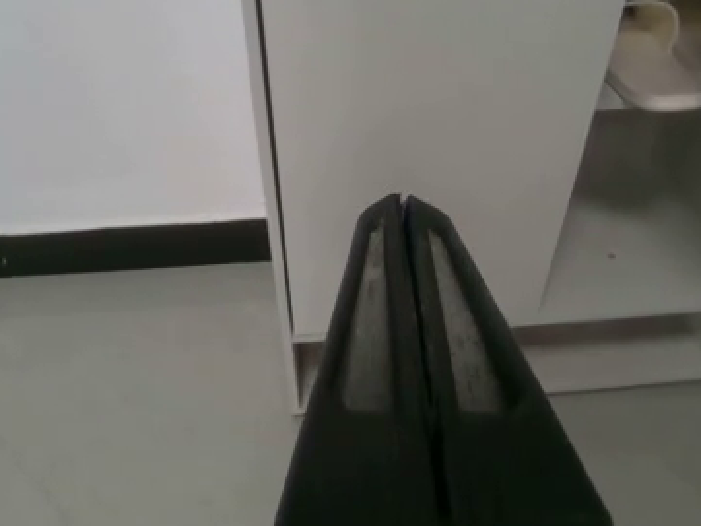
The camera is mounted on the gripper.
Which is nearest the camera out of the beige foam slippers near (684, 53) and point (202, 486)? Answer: the beige foam slippers near (684, 53)
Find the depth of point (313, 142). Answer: 52.3 centimetres
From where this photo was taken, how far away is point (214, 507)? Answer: 74.2 centimetres
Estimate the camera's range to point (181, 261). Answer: 98.7 centimetres
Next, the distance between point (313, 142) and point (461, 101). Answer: 12.6 centimetres
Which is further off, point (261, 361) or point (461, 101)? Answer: point (261, 361)
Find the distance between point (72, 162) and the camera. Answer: 86.5 centimetres
